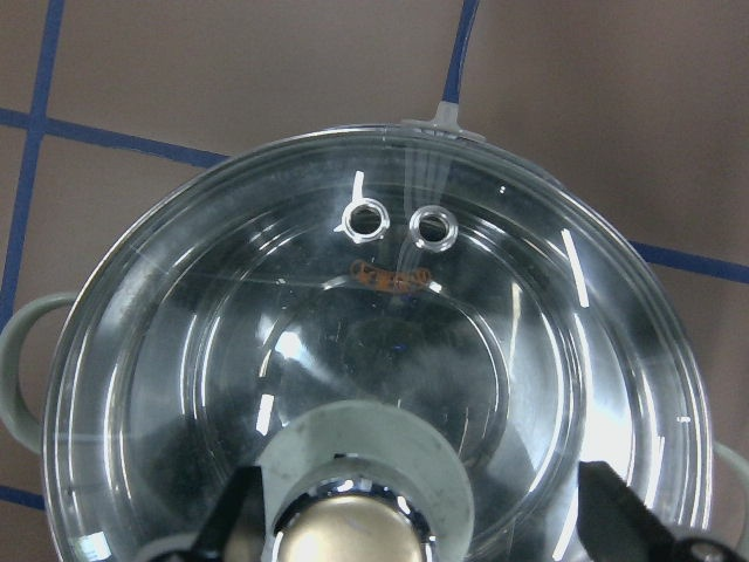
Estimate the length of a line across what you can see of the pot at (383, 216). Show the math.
Actual size ≈ 22.1 cm
Opposite edges: (59, 343), (687, 343)
Size in the image = 687 - 59 = 628 px
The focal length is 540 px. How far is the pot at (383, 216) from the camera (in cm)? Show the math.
Depth = focal length × actual size / size in the image = 540 × 22.1 / 628 = 19.0 cm
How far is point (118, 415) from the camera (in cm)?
20.6
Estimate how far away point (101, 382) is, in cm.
20.1
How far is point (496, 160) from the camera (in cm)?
18.7
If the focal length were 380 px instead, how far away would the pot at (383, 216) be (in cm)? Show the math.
Depth = focal length × actual size / size in the image = 380 × 22.1 / 628 = 13.4 cm
